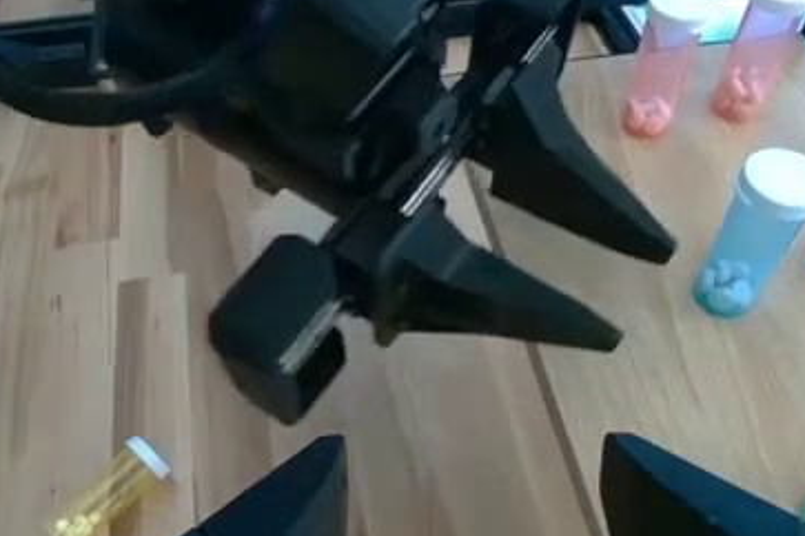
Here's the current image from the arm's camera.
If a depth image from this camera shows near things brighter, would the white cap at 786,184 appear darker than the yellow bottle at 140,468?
No
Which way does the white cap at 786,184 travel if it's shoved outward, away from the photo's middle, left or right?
Right
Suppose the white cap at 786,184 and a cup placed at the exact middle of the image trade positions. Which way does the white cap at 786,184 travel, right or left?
Left
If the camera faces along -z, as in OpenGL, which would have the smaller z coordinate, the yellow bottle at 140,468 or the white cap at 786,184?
The yellow bottle
